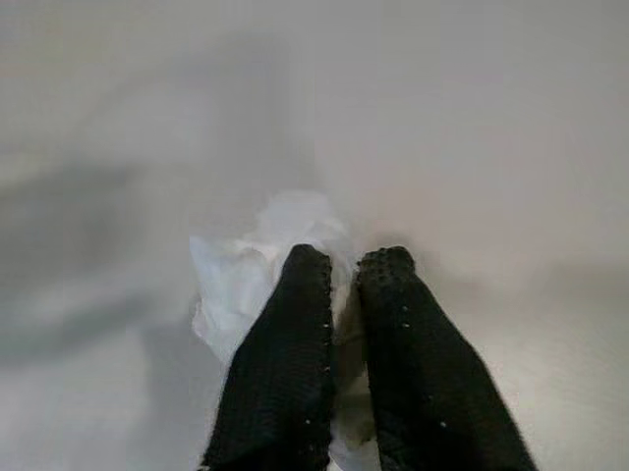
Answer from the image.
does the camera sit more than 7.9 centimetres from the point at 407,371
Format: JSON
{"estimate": false}
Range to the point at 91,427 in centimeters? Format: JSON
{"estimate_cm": 15.3}
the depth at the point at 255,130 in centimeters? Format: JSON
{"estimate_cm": 22.1}
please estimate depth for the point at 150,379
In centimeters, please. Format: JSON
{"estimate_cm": 16.0}
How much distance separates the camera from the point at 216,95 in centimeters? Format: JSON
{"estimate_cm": 23.4}
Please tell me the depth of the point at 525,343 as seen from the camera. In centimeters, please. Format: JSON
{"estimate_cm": 16.3}
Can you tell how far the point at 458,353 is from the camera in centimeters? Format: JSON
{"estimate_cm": 6.2}
